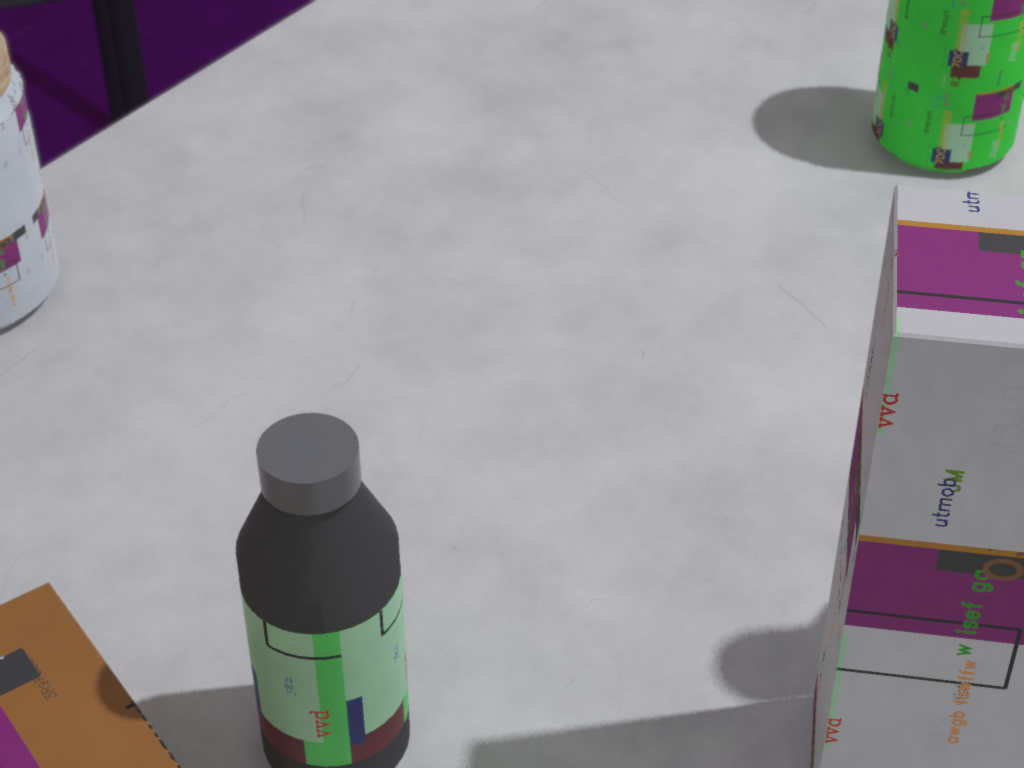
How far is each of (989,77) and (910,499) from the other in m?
0.396

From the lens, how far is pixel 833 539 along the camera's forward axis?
28.27 inches

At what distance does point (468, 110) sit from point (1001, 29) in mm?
253

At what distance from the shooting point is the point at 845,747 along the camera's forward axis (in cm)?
57.9

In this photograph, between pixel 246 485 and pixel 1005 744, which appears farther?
pixel 246 485

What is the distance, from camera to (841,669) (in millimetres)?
557

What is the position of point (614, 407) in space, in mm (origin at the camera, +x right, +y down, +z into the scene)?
(41, 9, 773)

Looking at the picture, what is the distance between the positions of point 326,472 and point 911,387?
171 millimetres

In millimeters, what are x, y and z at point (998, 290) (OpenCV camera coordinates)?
(122, -23, 485)

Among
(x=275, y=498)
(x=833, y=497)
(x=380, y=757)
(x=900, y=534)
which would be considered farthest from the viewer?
(x=833, y=497)

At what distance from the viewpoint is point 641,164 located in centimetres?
89.8

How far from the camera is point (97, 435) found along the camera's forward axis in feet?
2.498

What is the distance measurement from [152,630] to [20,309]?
184 millimetres

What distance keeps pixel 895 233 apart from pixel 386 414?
1.017 feet

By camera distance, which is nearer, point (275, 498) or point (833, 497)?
point (275, 498)

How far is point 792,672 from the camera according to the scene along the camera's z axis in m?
0.670

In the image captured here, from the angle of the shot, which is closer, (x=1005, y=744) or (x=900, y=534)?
(x=900, y=534)

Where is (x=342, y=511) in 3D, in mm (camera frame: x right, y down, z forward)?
(-50, 37, 566)

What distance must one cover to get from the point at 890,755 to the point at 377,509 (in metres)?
0.171

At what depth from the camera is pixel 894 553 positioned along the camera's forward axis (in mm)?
522

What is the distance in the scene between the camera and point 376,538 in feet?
1.894

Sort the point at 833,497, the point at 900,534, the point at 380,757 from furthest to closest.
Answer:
the point at 833,497
the point at 380,757
the point at 900,534

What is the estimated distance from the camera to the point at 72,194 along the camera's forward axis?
0.882m
